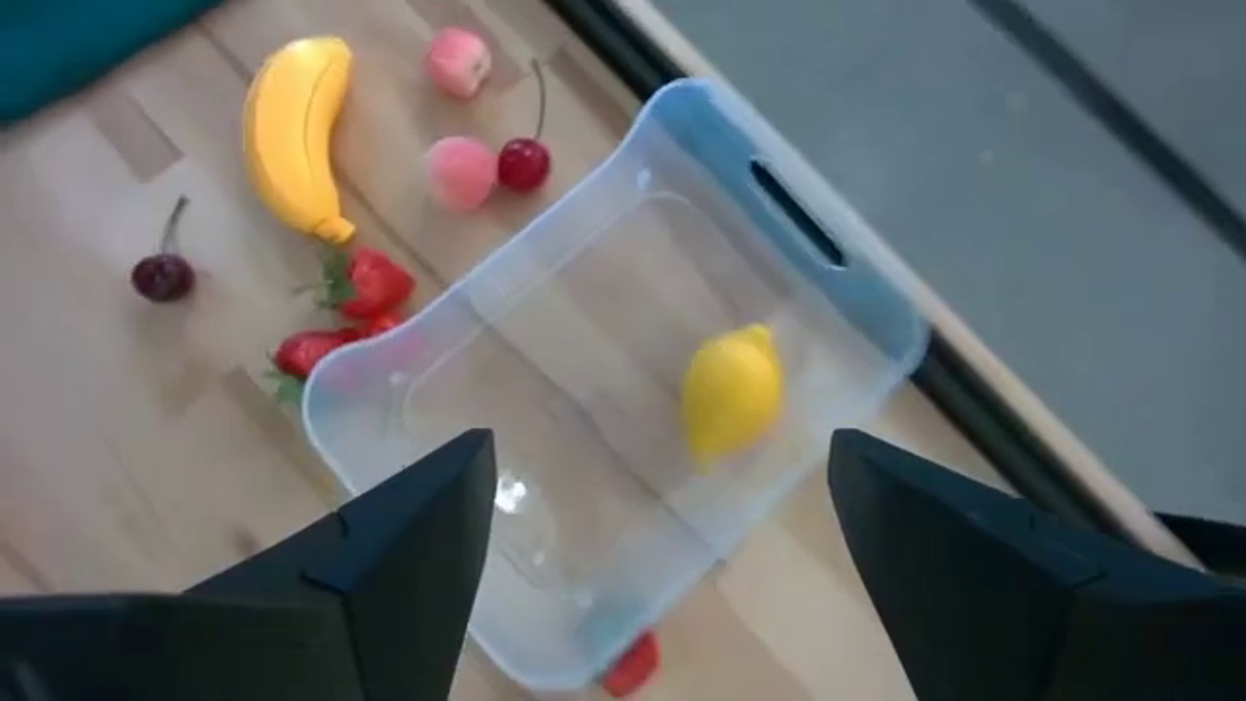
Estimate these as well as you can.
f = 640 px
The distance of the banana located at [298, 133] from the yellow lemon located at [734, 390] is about 21.8 cm.
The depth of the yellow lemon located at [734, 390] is 26.3 cm.
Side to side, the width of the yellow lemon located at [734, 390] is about 4.5 cm.
